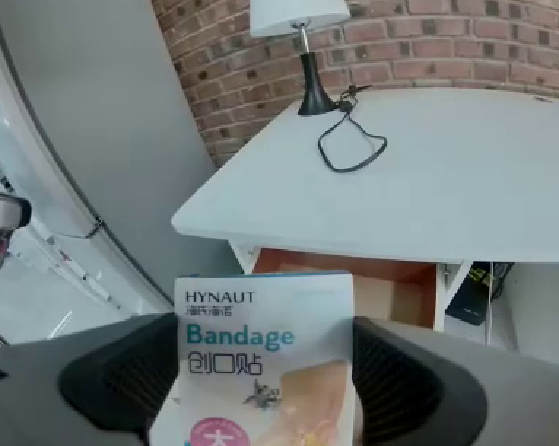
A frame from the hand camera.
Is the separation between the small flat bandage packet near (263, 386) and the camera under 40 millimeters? No
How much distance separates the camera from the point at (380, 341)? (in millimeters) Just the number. 67
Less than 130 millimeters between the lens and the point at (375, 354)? Yes
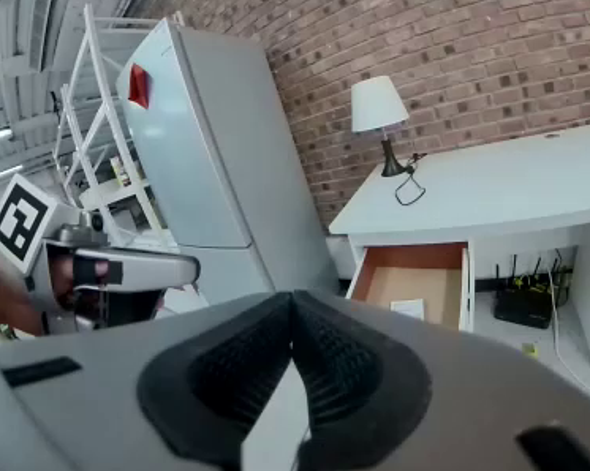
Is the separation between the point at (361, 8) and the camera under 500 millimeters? No
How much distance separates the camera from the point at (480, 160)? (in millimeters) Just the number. 666
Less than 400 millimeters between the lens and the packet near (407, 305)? No
